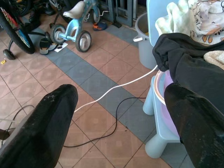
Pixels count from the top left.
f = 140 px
How far back from the lens is the grey bucket at (x=145, y=41)? Tell me briefly. It's about 85.6 centimeters away.
The point at (x=208, y=43) and the point at (x=31, y=50): which is further from the camera? Tell me briefly. The point at (x=31, y=50) is farther.
Which is the far one, the point at (x=54, y=42) or the point at (x=175, y=89)? Tell me briefly. The point at (x=54, y=42) is deeper.
How far back from the lens is the point at (x=7, y=85)? Tell me briefly. It's about 108.5 centimeters away.
How far away does the point at (x=41, y=82) sit from the point where this was shot? Tell me briefly. 106.8 centimeters.
i need the depth for the point at (x=67, y=62)
Tell me briefly. Approximately 115.4 centimeters.
